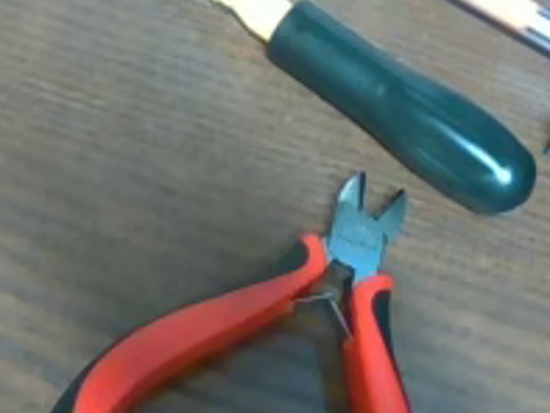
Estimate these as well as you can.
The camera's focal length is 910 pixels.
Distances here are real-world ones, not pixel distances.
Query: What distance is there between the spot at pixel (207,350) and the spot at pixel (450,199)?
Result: Close to 0.080 m.
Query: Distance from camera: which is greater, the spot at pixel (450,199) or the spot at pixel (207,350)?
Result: The spot at pixel (450,199) is farther.
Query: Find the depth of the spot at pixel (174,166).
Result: 0.225 m from the camera.
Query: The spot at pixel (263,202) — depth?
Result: 0.225 m from the camera.
